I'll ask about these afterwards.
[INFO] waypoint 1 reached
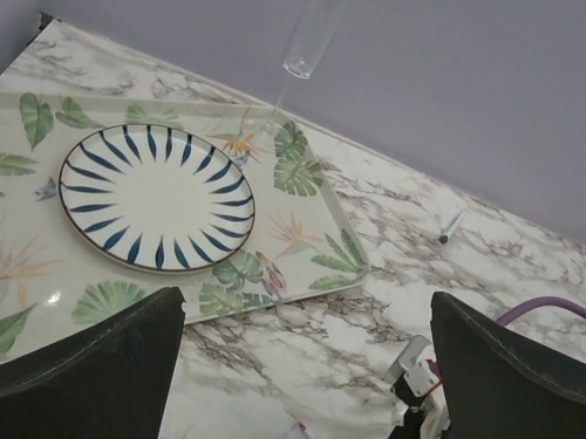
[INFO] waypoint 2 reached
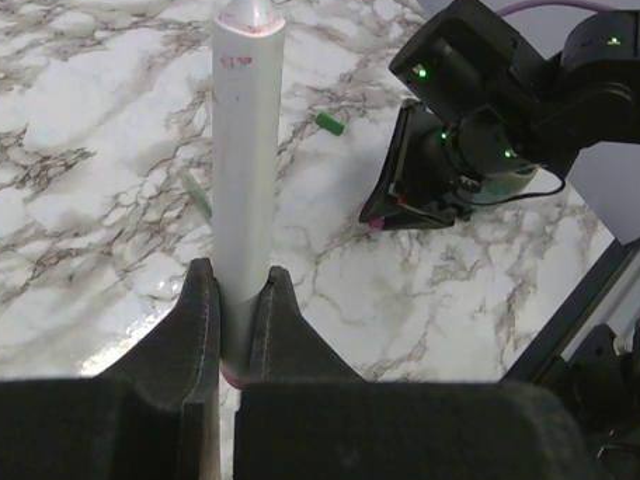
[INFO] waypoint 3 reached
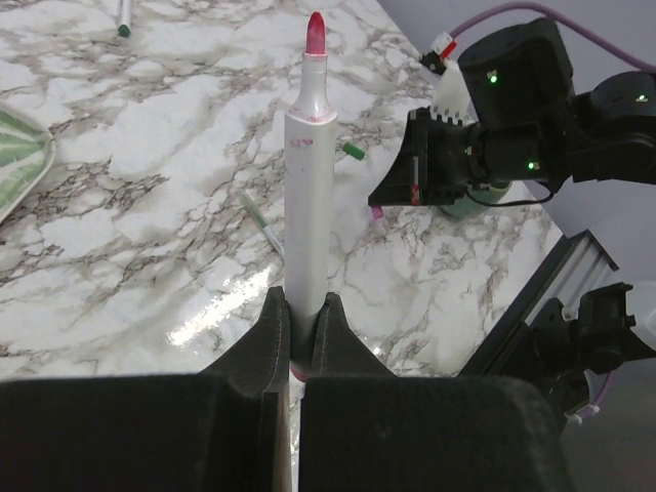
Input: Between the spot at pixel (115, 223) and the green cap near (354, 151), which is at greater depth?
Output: The green cap near (354, 151)
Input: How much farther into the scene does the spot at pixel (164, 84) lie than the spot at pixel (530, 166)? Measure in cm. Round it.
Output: Roughly 13 centimetres
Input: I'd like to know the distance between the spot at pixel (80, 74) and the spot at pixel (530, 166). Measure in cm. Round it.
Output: Roughly 46 centimetres
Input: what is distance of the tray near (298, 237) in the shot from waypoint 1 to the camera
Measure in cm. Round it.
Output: Roughly 57 centimetres
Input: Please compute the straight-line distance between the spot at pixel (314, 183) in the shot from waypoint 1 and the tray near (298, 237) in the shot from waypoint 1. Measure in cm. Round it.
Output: Roughly 11 centimetres
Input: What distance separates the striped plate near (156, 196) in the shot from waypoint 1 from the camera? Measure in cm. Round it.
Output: Roughly 51 centimetres
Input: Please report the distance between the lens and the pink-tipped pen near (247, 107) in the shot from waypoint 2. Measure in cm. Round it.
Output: Roughly 10 centimetres
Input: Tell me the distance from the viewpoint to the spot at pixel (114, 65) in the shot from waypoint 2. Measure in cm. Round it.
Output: Roughly 49 centimetres
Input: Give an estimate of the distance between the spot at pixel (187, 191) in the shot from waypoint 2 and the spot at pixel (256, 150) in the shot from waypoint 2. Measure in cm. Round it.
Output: Roughly 39 centimetres
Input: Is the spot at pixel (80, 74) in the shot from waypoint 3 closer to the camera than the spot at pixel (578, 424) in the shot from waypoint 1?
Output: No
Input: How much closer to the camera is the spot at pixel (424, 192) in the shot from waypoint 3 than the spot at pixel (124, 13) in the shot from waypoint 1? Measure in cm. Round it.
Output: 26 centimetres
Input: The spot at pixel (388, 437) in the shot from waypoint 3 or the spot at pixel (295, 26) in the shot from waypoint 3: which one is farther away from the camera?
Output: The spot at pixel (295, 26) in the shot from waypoint 3
